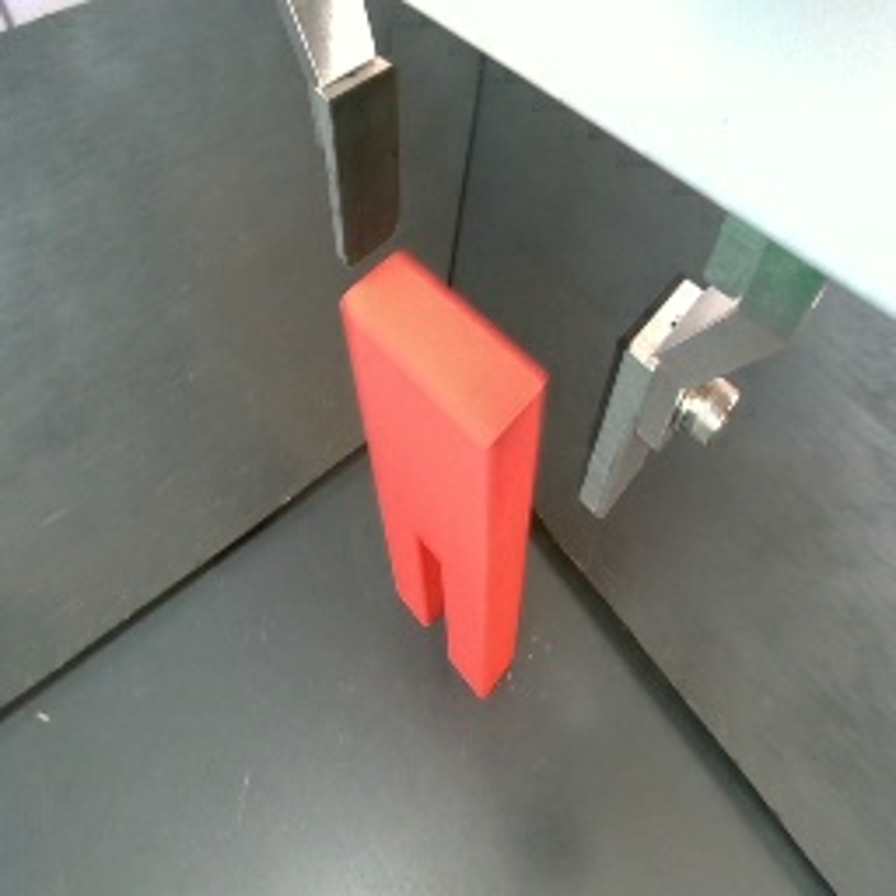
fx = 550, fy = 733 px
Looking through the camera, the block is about 5.9in away.
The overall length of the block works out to 6.1in.
